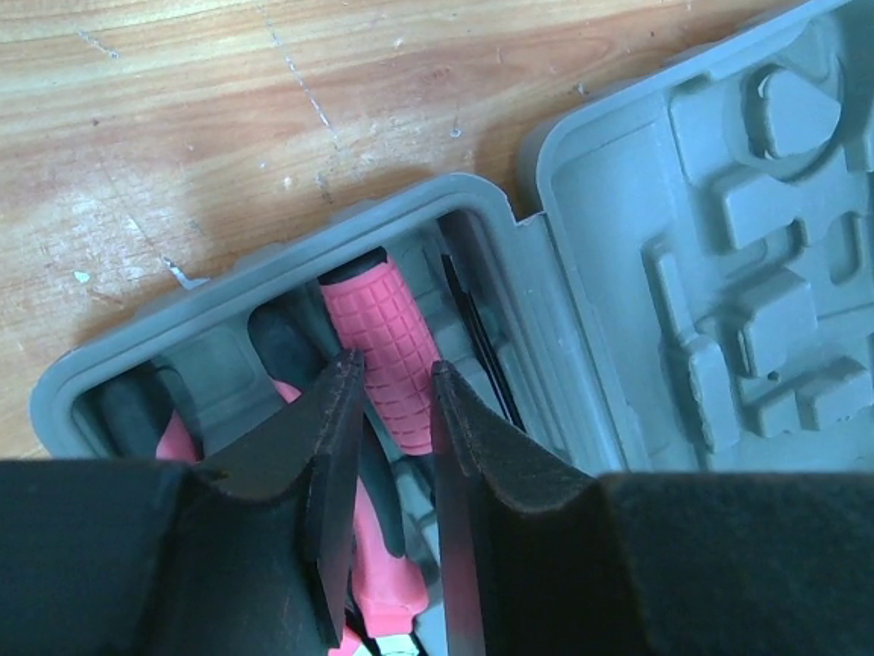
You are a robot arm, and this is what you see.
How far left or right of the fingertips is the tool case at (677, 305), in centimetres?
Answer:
8.8 right
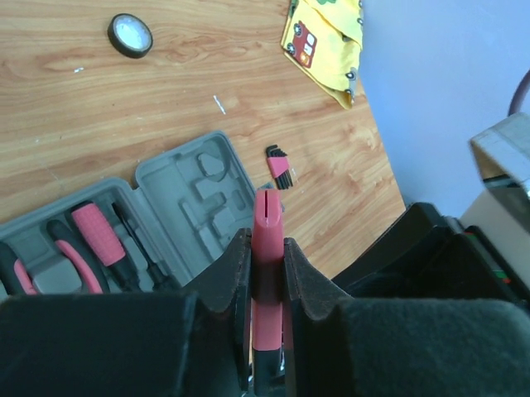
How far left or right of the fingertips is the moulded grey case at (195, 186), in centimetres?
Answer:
8.3 left
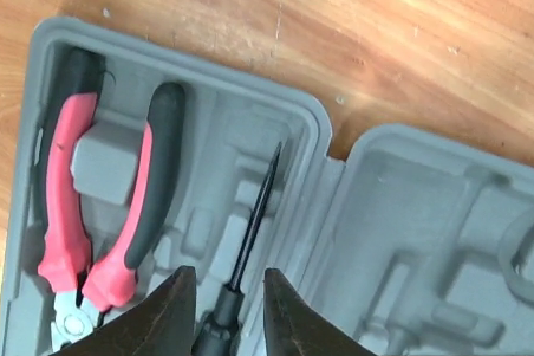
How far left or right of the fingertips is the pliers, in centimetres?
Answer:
6.9 left
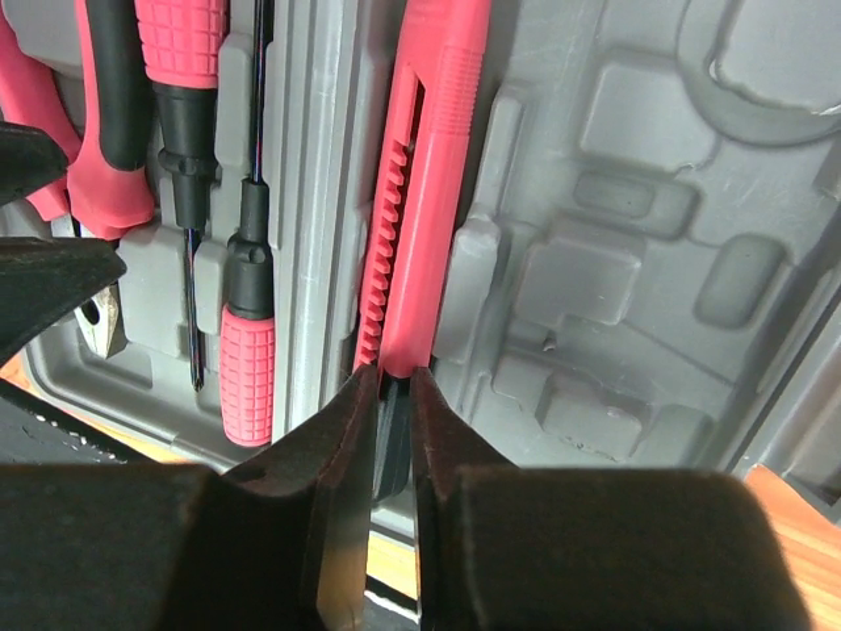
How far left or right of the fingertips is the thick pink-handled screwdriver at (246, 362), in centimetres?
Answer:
4.9 left
